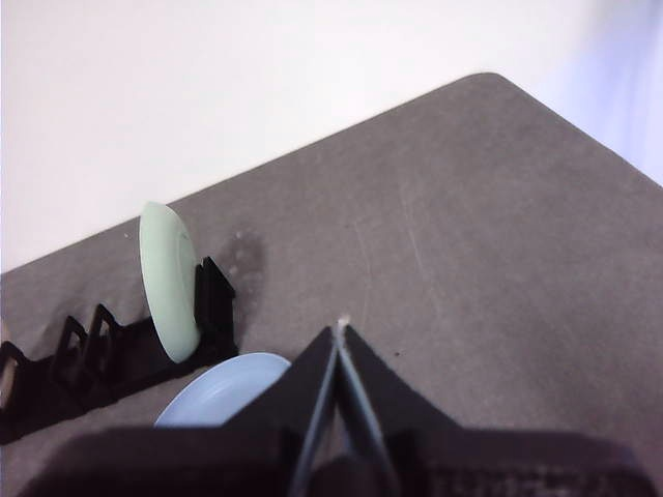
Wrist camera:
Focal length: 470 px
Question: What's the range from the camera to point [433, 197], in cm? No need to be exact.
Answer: About 68cm from the camera.

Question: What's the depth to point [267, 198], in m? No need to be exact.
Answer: Its depth is about 0.81m.

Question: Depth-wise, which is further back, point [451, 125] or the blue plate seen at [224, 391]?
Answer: Point [451, 125], by depth.

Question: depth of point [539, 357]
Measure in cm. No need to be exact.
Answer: 47cm or so.

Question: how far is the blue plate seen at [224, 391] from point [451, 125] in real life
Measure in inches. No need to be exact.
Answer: Around 22in.

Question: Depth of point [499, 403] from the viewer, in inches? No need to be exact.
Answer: 18in or so.

